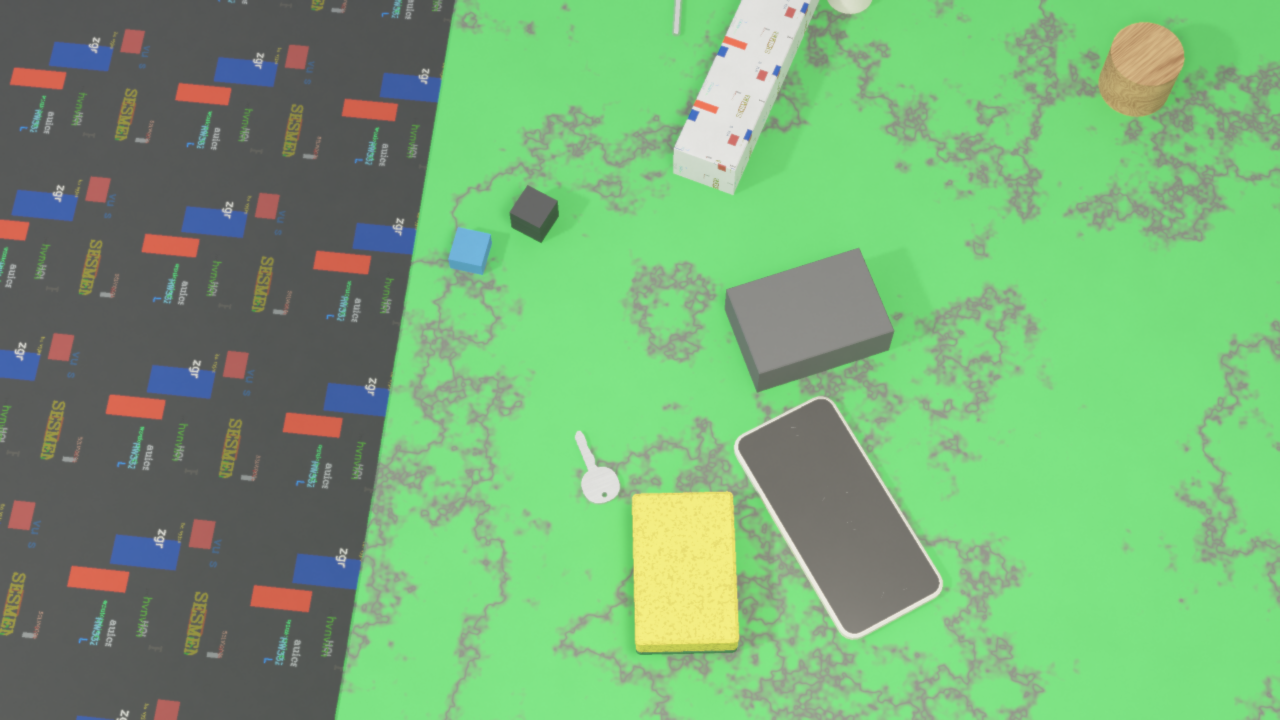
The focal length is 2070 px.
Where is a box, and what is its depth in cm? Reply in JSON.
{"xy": [808, 319], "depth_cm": 135.7}
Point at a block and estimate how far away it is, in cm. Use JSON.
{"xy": [470, 251], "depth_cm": 140.0}
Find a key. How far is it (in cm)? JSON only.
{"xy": [596, 477], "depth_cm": 134.9}
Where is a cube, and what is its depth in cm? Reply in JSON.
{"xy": [534, 214], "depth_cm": 139.9}
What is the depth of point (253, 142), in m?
2.24
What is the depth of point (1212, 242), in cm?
141.6
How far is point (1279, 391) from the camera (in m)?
1.37
